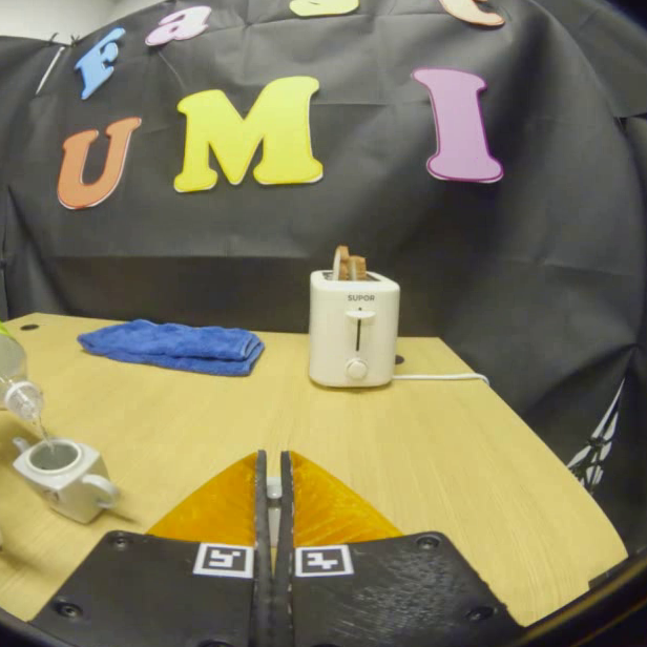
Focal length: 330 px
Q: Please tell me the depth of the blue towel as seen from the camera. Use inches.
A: It's roughly 22.0 in from the lens.
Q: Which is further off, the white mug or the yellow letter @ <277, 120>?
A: I think the yellow letter.
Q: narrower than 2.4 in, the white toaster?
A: no
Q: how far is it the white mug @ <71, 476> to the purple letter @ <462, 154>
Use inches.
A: Estimated: 29.9 in.
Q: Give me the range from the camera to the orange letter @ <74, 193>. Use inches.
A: 32.2 in, roughly.
